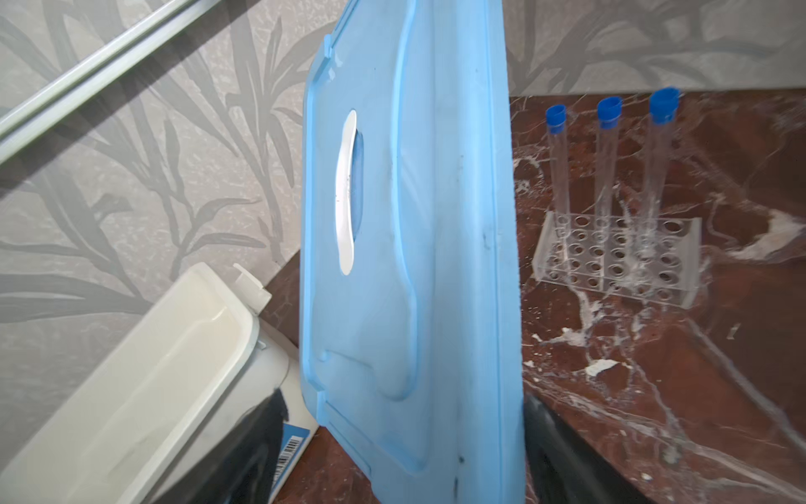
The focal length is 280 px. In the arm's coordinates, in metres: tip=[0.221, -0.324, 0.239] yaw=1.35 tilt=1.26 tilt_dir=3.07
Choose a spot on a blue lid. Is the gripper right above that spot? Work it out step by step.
Blue lid: at (664, 100)
Spot straight below the gripper: (418, 427)
Offset right in the picture ≈ 0.188 m
Offset up in the picture ≈ 0.185 m
Picture right, in the arm's axes = (cos(yaw), sin(yaw)) = (cos(1.35), sin(1.35)) = (0.219, 0.976)
Picture up, in the arm's axes = (-sin(yaw), cos(yaw)) = (-0.976, 0.219)
Move = offset right × picture right + offset up × picture up = 0.188 × (0.219, 0.976) + 0.185 × (-0.976, 0.219) = (-0.139, 0.224) m
Goal = tip + move = (0.221, -0.324) + (-0.139, 0.224) = (0.082, -0.100) m
Distance to move = √((-0.139)² + 0.224²) = 0.264 m
Lined up (within 0.02 m)? 0.264 ≥ 0.02, so no
